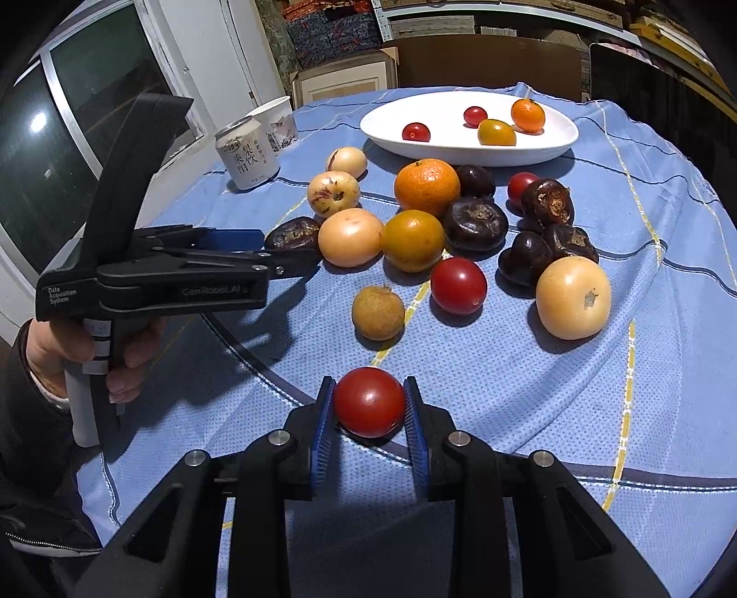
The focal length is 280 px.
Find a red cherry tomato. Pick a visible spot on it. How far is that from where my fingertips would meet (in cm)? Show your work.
Where the fingertips would meet: pixel (372, 391), depth ≈ 12.9 cm
Red cherry tomato: pixel (369, 403), depth ≈ 10.6 cm
Ahead = object depth − fingertip depth = 10.6 − 12.9 = -2.3 cm
Right of the fingertips ≈ -0.2 cm
Down from the fingertips ≈ -0.2 cm
Straight-line distance = √(ahead² + right² + down²) = √((-2.3)² + (-0.2)² + (-0.2)²) = 2.3 cm
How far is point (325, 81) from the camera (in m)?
1.099
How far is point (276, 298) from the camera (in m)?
0.187
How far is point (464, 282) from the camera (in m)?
0.132
